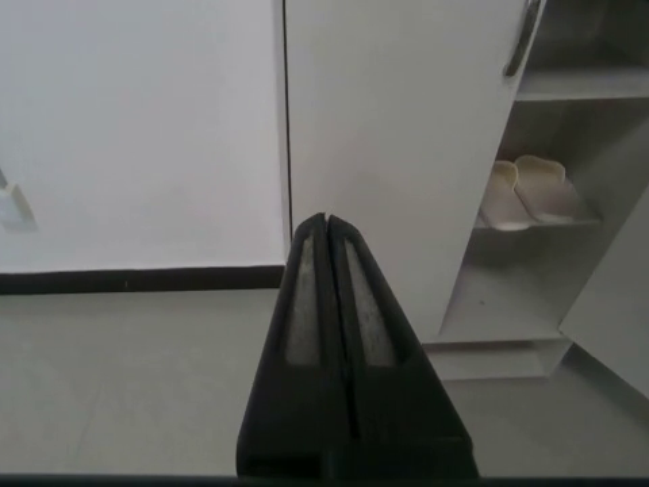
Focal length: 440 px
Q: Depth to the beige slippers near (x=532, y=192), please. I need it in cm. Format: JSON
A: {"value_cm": 69.1}
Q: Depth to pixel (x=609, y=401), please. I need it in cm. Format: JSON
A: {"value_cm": 81.6}
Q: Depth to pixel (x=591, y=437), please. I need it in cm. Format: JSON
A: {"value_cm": 76.8}
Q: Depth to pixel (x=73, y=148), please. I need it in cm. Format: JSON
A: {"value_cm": 71.8}
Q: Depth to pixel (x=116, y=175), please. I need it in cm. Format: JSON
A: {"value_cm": 75.8}
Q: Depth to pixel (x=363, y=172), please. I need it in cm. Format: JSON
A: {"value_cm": 48.5}
